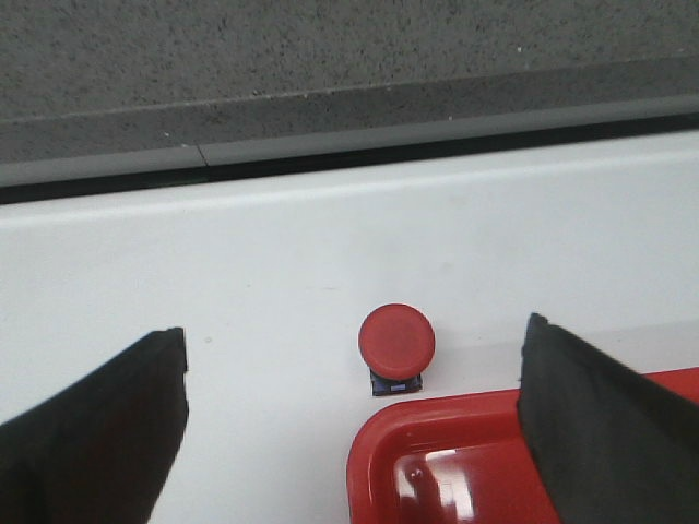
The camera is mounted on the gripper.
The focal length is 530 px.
Which lies at the greater depth: point (122,273) or point (608,24)?
Answer:
point (122,273)
Quick one: depth of point (471,343)? In cm, please.
Answer:
34.2 centimetres
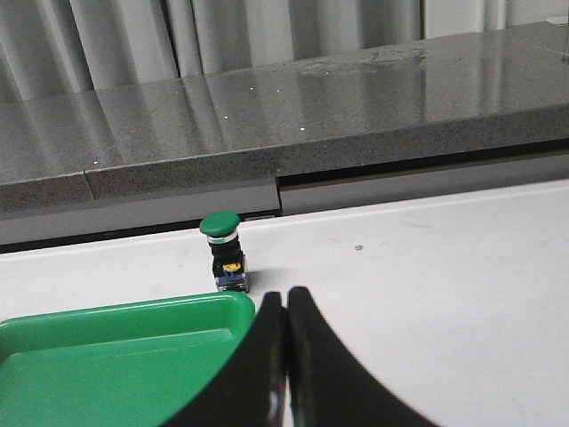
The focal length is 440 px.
Which lies at the greater depth: point (82,373) or point (291,129)?
Answer:
point (291,129)
Quick one: depth of point (259,132)? In cm, please.
Answer:
57.3 centimetres
